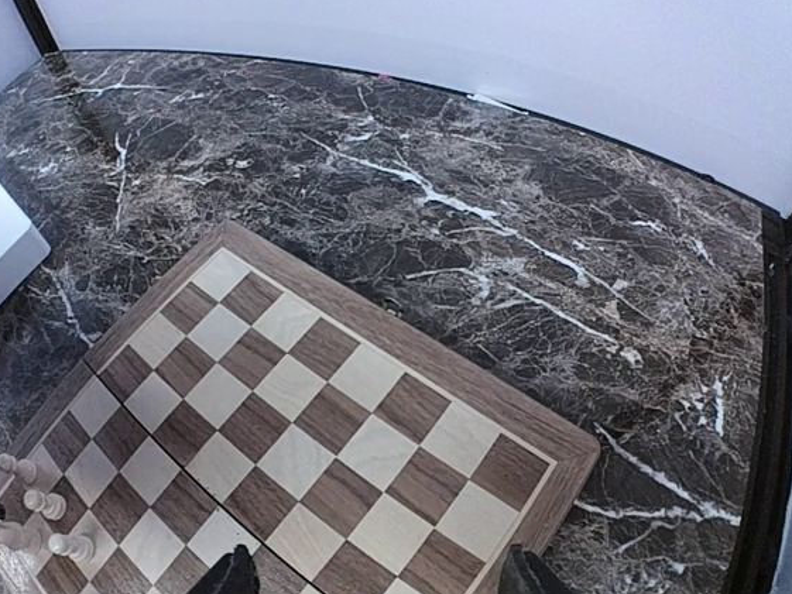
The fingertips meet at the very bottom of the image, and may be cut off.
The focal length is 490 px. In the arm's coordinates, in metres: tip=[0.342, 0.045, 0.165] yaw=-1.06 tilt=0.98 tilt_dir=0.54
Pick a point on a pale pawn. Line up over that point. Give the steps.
Pale pawn: at (48, 504)
Going straight down, the gripper lands at: (392, 586)
Error right in the picture ≈ -0.200 m
Error up in the picture ≈ 0.027 m
Picture right, in the arm's axes = (cos(yaw), sin(yaw)) = (cos(-1.06), sin(-1.06)) = (0.489, -0.872)
Picture up, in the arm's axes = (-sin(yaw), cos(yaw)) = (0.872, 0.489)
Move = error right × picture right + error up × picture up = -0.200 × (0.489, -0.872) + 0.027 × (0.872, 0.489) = (-0.074, 0.188) m
Target = tip + move = (0.342, 0.045) + (-0.074, 0.188) = (0.268, 0.233) m
Length of the move = √((-0.074)² + 0.188²) = 0.202 m
Lined up to begin with (within 0.02 m)? 0.202 ≥ 0.02, so no
